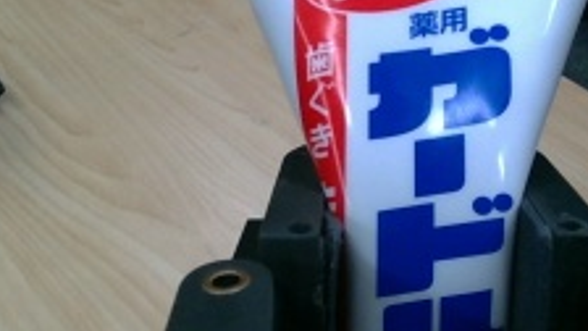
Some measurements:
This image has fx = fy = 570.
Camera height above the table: 31 centimetres.
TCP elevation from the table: 22 centimetres.
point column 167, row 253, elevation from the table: 0 centimetres.
